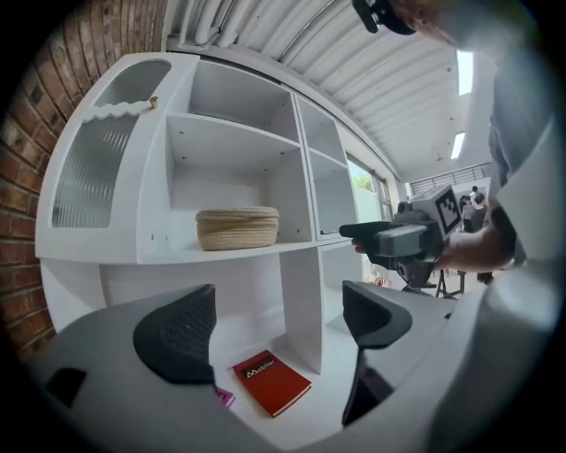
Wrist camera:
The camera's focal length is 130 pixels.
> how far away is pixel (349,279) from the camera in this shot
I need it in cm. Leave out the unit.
54.7
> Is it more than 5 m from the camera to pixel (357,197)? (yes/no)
No
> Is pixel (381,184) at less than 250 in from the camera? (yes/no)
Yes
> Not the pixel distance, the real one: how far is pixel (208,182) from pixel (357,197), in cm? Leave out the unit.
225.6
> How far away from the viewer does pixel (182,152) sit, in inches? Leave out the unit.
13.4
